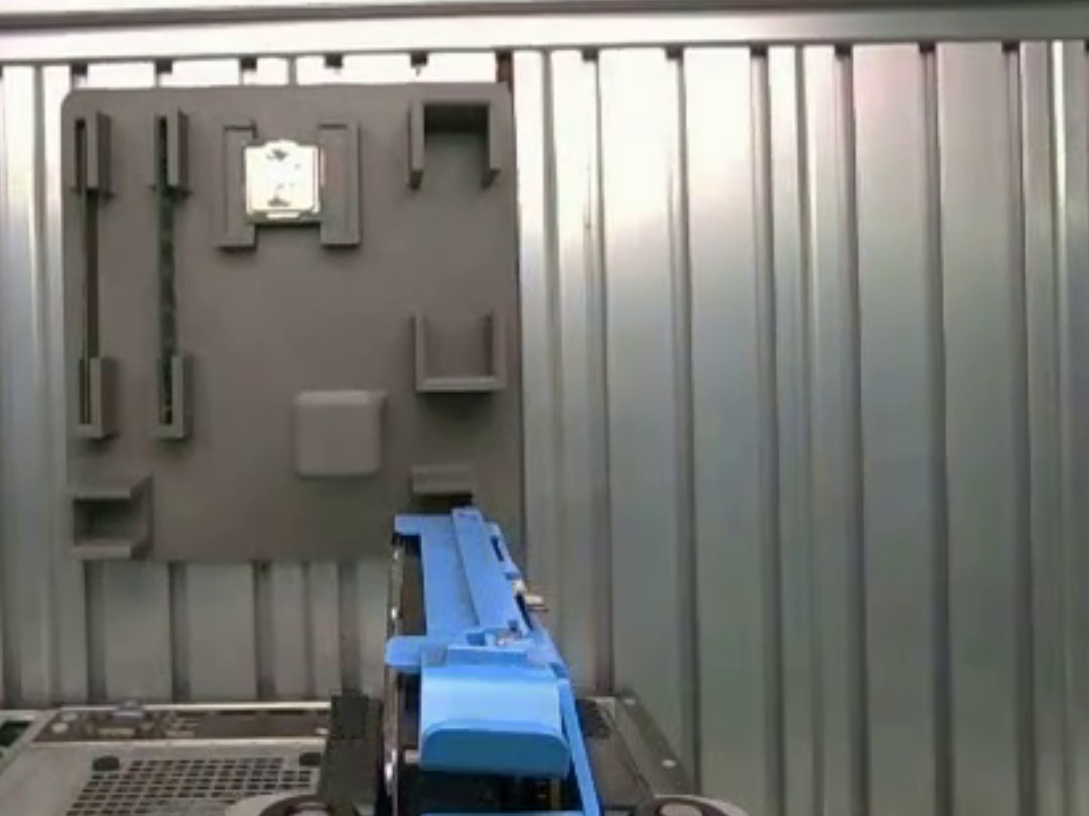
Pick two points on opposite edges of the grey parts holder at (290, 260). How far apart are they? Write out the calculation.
True span ≈ 21.5 cm
Edge pixels: (287, 89), (297, 558)
Apparent span = sqrt((297 - 287)^2 + (558 - 89)^2) = 469 px
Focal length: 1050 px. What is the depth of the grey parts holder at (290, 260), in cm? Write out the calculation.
Distance from the camera = focal length * true span / apparent span = 1050 * 21.5 / 469 = 48.1 cm
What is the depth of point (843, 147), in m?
0.490
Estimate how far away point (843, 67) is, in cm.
49.3
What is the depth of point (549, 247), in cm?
49.0
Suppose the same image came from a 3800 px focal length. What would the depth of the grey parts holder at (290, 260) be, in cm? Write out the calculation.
Distance from the camera = focal length * true span / apparent span = 3800 * 21.5 / 469 = 174.2 cm
